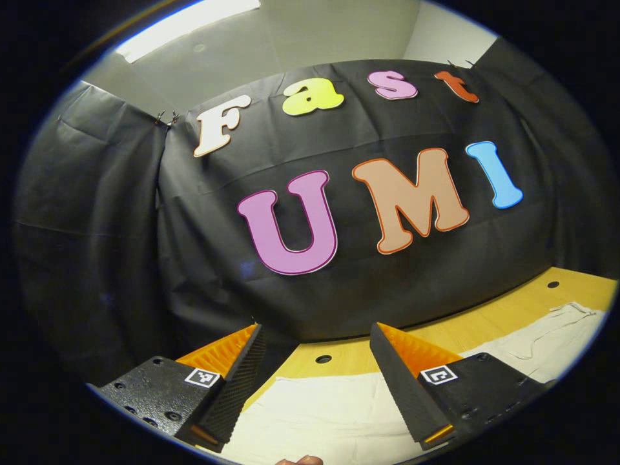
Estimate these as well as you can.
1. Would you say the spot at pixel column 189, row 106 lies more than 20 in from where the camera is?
yes
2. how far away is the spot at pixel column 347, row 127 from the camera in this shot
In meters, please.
Roughly 0.603 m.
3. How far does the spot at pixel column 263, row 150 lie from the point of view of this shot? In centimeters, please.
Roughly 63.8 cm.
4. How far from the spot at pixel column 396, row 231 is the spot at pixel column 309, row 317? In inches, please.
16.2 in or so.
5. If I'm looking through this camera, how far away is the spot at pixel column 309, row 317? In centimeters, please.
About 62.1 cm.
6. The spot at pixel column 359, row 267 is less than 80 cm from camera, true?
yes
